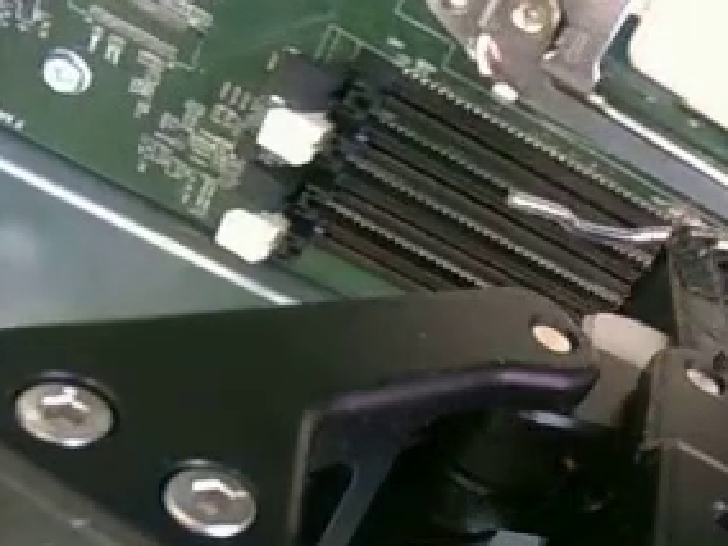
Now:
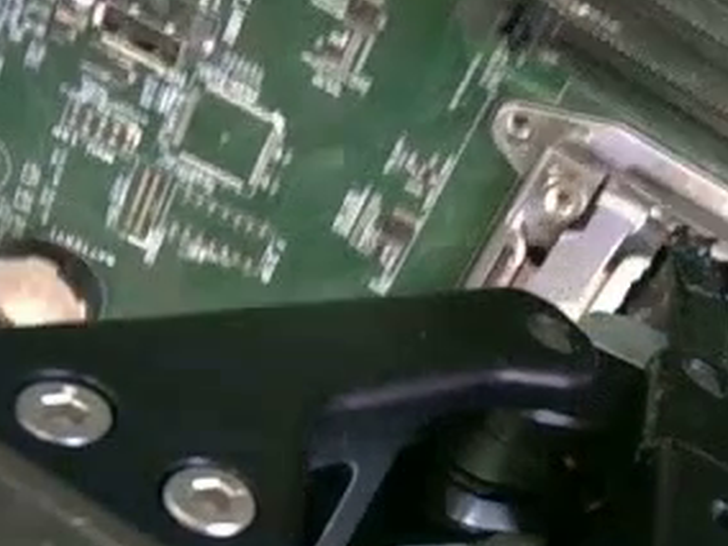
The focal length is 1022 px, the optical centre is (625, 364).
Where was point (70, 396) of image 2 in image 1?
on the gripper
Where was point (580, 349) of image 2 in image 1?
on the gripper
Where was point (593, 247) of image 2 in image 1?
out of view
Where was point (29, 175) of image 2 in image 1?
out of view
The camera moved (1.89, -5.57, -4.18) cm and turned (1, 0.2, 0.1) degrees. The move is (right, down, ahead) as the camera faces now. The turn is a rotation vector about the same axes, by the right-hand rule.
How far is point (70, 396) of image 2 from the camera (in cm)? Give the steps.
Match in image 1: it moves with the camera, so can't triangulate
Depth by eye ≈ 7.2 cm
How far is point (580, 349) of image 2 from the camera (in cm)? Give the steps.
Match in image 1: it moves with the camera, so can't triangulate
Depth by eye ≈ 11.1 cm
